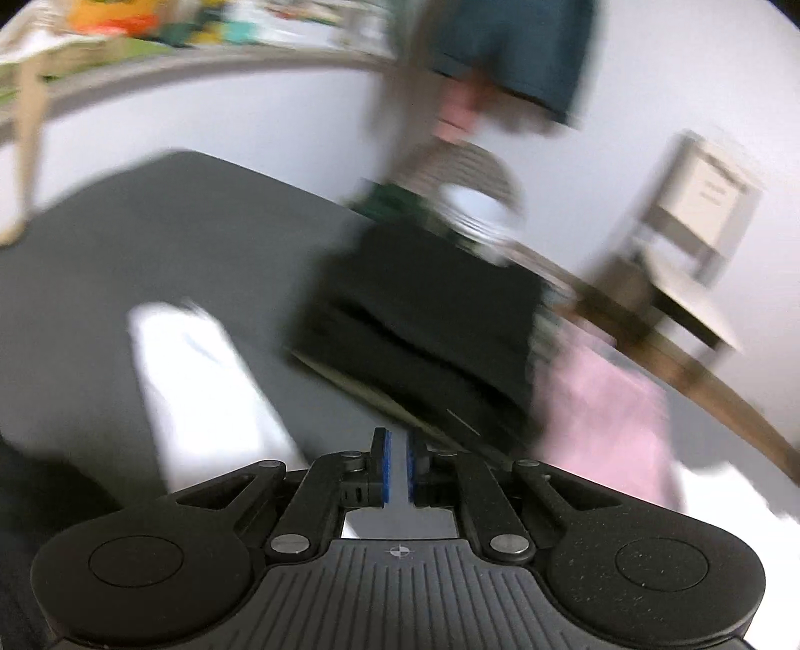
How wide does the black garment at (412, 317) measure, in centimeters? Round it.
16 centimeters
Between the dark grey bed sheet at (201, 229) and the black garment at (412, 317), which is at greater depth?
the dark grey bed sheet
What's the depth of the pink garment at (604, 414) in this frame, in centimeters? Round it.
27 centimeters
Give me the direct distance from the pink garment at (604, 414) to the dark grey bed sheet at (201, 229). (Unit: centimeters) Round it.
42 centimeters
